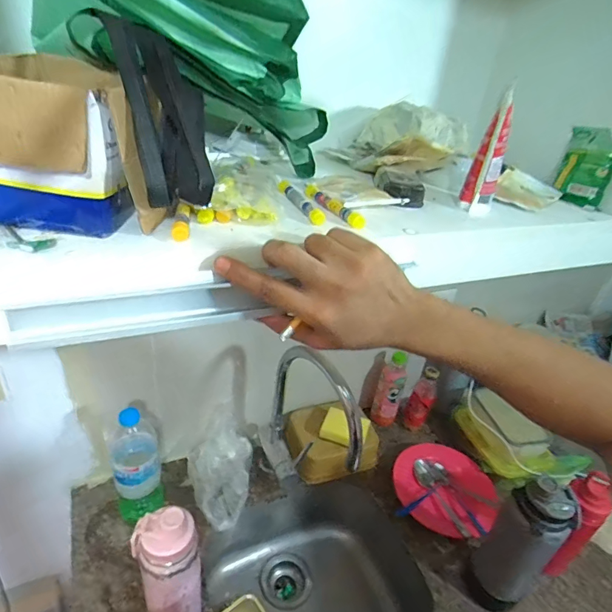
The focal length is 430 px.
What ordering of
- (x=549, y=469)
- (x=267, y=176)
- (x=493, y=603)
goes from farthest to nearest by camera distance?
1. (x=549, y=469)
2. (x=493, y=603)
3. (x=267, y=176)

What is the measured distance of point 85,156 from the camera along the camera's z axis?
297 mm

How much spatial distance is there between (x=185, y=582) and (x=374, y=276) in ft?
1.665

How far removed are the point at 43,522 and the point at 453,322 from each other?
3.012ft

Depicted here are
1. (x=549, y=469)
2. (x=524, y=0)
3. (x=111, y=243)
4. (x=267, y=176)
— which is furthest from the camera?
(x=549, y=469)

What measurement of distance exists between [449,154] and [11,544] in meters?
1.066

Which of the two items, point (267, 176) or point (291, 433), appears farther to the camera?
point (291, 433)

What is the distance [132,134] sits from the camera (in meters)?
0.310

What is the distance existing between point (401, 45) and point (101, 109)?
1.689 feet

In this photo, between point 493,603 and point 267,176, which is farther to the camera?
point 493,603

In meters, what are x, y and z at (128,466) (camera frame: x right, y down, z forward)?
(-0.297, 0.268, 0.722)

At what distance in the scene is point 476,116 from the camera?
2.567 feet

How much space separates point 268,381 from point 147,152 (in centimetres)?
70.4

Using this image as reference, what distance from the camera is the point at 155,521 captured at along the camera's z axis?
556 millimetres

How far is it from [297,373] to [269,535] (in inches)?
14.65

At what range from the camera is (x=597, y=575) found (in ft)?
2.676

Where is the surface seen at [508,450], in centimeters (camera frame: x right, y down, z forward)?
(43.4, 30.9, 92.7)

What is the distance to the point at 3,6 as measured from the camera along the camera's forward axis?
44.8 centimetres

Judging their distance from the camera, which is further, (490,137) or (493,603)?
(493,603)

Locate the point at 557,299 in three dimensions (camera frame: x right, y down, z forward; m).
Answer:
(0.717, -0.018, 1.235)

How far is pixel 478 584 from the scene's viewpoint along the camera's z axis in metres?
0.757

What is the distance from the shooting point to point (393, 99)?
69.0 cm

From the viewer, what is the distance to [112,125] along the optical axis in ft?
1.000
